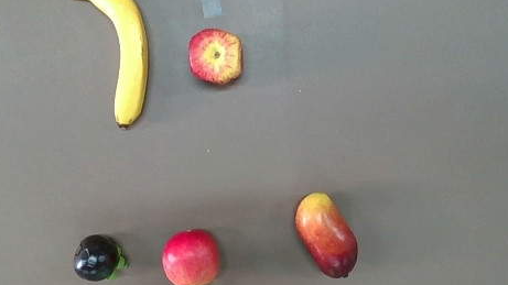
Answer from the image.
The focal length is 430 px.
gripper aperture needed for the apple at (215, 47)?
6.6 cm
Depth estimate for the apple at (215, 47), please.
52.3 cm
